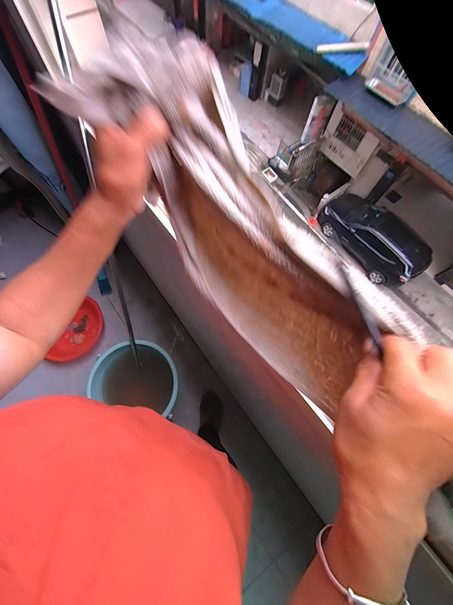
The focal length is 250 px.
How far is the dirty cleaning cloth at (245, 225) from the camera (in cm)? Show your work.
Edges: (92, 57), (353, 376)
Real size ≈ 41.7 cm
Size in the image = √((353 - 92)² + (376 - 57)²) = 412 px
Depth = focal length · real size / size in the image = 250 · 41.7 / 412 = 25.3 cm
